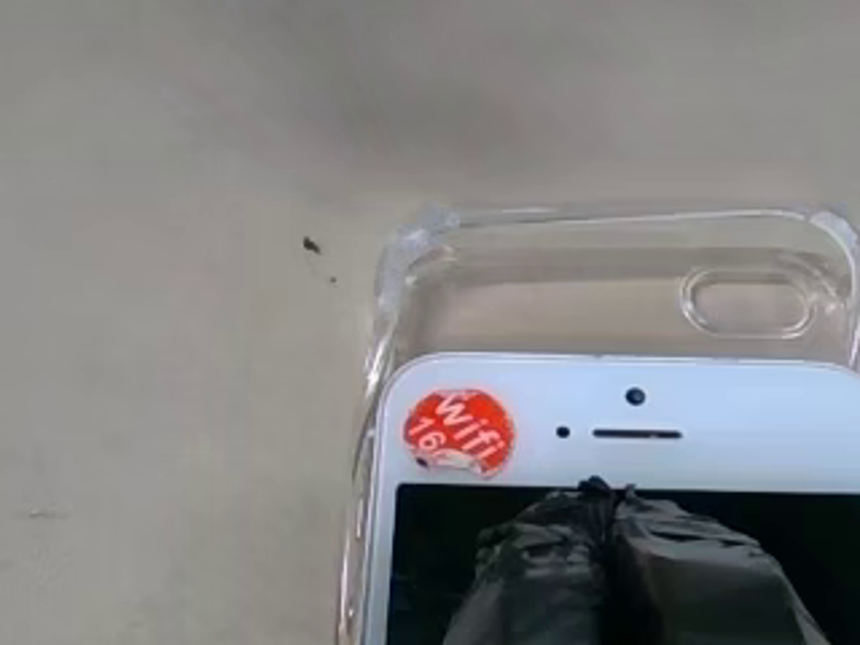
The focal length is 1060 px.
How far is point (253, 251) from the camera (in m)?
0.132
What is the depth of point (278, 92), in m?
0.140
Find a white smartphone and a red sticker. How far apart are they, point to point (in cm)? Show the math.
White smartphone: at (775, 447), depth ≈ 11.5 cm
Red sticker: at (458, 431), depth ≈ 11.3 cm
Gap in the image plane ≈ 3.4 cm
Depth gap = 11.5 - 11.3 = 0.2 cm
Total distance = sqrt(gap in the image plane^2 + depth gap^2) = sqrt(3.4^2 + 0.2^2) = 3.4 cm
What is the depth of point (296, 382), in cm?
12.6
